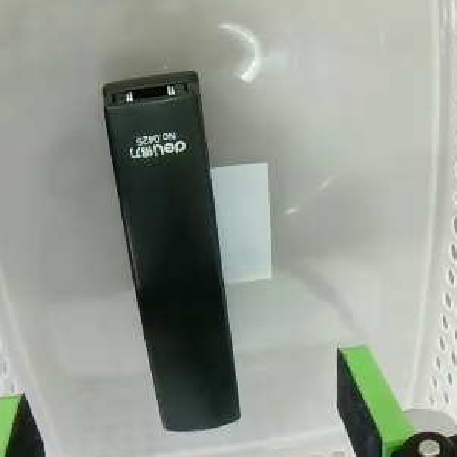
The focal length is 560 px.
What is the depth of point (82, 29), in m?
0.178
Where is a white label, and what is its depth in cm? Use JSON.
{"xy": [246, 224], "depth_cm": 21.1}
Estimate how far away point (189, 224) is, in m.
0.164
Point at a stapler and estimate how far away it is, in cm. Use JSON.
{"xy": [172, 253], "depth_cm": 16.7}
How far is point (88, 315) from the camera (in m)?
0.225
